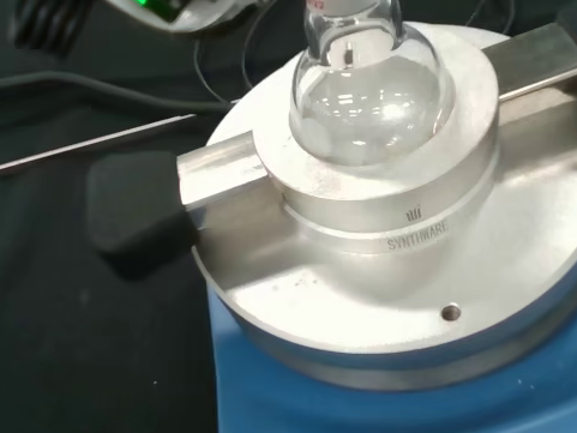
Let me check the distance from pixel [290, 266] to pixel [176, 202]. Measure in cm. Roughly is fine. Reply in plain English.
A string stretched from pixel [290, 266] to pixel [176, 202] would measure 4 centimeters.
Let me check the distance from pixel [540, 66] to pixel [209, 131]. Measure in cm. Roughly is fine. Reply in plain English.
A string stretched from pixel [540, 66] to pixel [209, 131] would measure 23 centimeters.
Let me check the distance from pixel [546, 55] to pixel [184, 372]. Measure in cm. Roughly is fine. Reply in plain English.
A string stretched from pixel [546, 55] to pixel [184, 372] would measure 20 centimeters.
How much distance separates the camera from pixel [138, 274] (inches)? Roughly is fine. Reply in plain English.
Pixel [138, 274] lies at roughly 9 inches from the camera.
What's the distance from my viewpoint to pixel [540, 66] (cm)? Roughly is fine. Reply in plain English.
The depth of pixel [540, 66] is 23 centimeters.
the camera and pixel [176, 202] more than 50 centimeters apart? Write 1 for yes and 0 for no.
0
